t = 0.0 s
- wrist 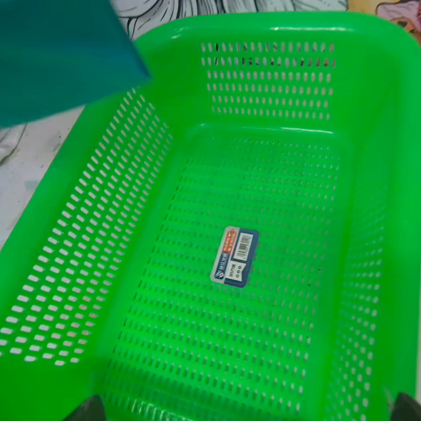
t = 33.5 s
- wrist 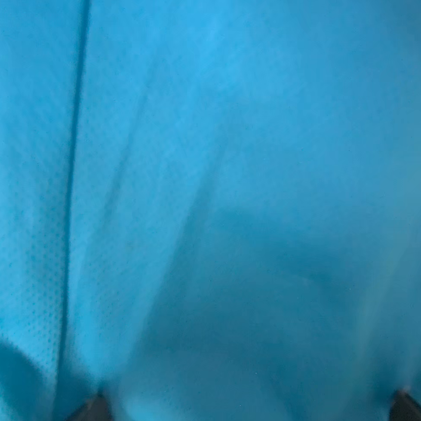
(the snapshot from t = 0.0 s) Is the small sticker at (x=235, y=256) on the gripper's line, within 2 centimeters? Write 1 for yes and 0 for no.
0
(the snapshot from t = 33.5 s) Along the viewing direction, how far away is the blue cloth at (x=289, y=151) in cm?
6.9 centimeters
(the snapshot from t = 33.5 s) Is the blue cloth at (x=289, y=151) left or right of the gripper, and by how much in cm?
Right: 1.1 centimeters
